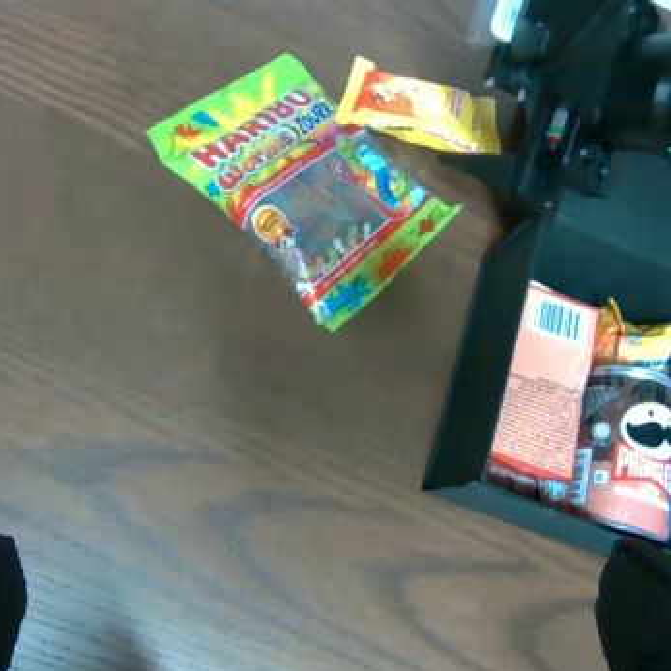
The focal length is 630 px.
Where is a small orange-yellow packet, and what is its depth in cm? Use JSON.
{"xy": [424, 113], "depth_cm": 45.8}
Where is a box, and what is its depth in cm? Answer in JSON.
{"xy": [639, 248], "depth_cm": 41.5}
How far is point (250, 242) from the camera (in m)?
0.438
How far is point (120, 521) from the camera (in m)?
0.375
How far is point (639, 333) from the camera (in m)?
0.428
